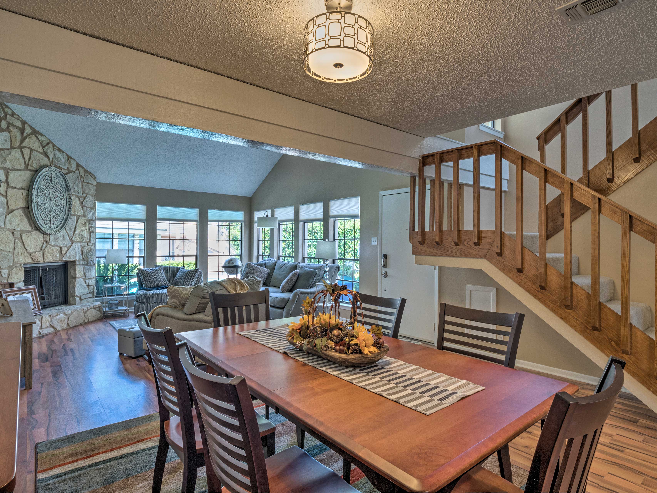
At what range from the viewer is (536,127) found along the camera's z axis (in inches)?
190

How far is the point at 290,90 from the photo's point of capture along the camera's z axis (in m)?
2.80

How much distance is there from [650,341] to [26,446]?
396 cm

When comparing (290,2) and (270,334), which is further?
(270,334)

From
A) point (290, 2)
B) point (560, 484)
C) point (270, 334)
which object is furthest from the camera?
point (270, 334)

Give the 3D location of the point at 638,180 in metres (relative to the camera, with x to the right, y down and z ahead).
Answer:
(2.80, -0.60, 3.50)

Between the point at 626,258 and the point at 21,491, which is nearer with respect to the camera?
the point at 21,491

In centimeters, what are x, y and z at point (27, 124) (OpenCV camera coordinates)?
(-413, -167, 519)

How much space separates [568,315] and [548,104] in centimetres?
160

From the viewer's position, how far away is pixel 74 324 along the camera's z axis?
5.86 meters

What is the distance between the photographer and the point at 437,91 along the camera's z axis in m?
2.77

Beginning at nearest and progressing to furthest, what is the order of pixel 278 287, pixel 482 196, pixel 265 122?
pixel 265 122, pixel 482 196, pixel 278 287

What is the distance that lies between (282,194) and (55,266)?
421 centimetres

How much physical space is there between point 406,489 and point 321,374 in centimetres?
71

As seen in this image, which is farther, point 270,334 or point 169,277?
point 169,277

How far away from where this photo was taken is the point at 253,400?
262 centimetres

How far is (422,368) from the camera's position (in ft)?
5.54

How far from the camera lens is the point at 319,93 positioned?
284 centimetres

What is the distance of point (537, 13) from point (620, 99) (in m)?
2.80

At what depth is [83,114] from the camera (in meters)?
2.18

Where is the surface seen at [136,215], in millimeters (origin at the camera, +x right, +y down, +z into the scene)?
(-3847, -630, 7608)

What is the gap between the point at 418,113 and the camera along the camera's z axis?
3239mm

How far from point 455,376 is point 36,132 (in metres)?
6.38
